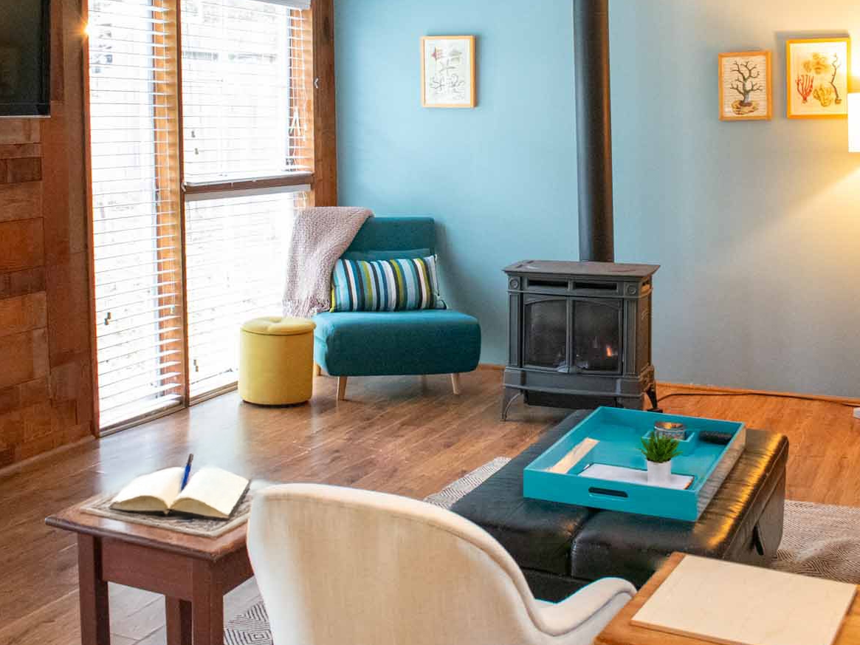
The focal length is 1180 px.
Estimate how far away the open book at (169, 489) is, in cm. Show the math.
Edges: (121, 489), (244, 498)
Real span ≈ 25.3 cm
Span in pixels = √((244 − 121)² + (498 − 489)²) = 123 px
Depth = focal length × real span / span in pixels = 1180 × 25.3 / 123 = 242.7 cm
